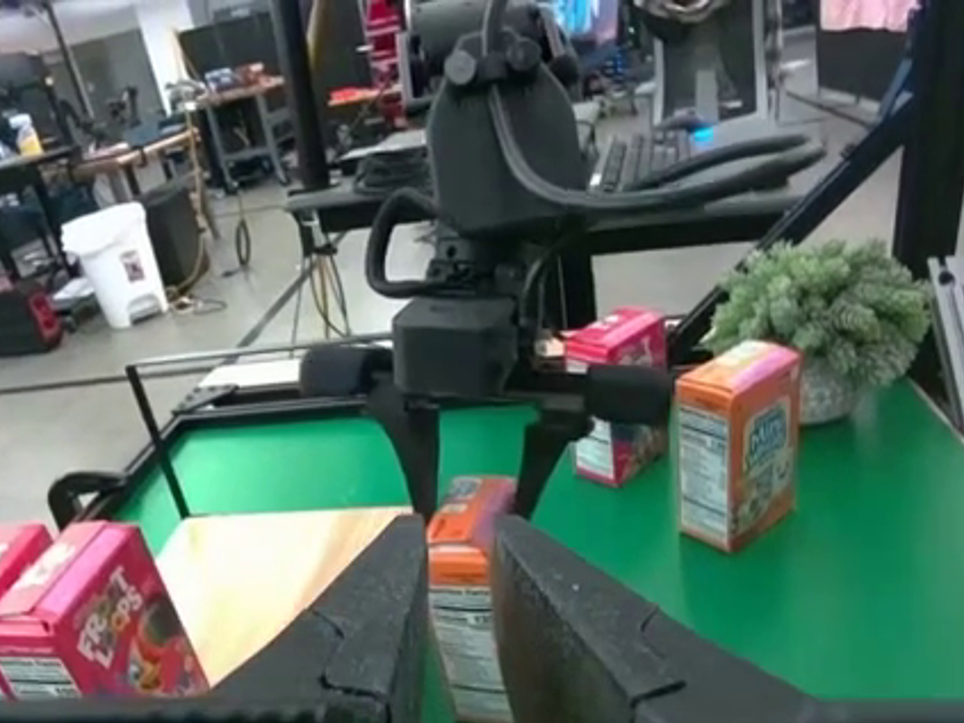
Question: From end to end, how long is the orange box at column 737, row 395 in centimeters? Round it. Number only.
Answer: 14

